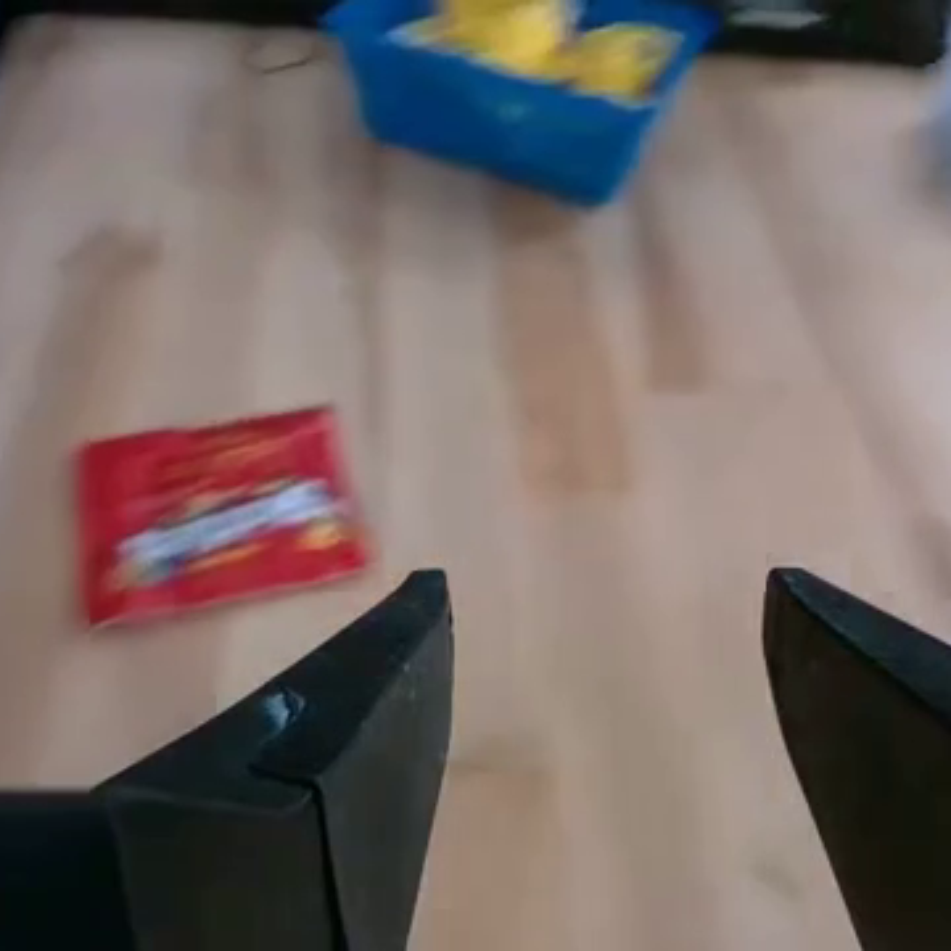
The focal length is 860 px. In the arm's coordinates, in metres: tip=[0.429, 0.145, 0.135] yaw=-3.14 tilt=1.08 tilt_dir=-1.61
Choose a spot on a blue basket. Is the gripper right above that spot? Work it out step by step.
Blue basket: pixel (519, 106)
Where the gripper would land: (543, 910)
Offset right in the image ≈ -0.020 m
Offset up in the image ≈ 0.307 m
Image right, in the arm's axes = (cos(yaw), sin(yaw)) = (cos(-3.14), sin(-3.14)) = (-1.000, -0.002)
Image up, in the arm's axes = (-sin(yaw), cos(yaw)) = (0.002, -1.000)
Move = offset right × image right + offset up × image up = -0.020 × (-1.000, -0.002) + 0.307 × (0.002, -1.000) = (0.021, -0.307) m
Target = tip + move = (0.429, 0.145) + (0.021, -0.307) = (0.450, -0.162) m
Distance to move = √(0.021² + (-0.307)²) = 0.308 m
Lined up (within 0.02 m)? 0.308 ≥ 0.02, so no
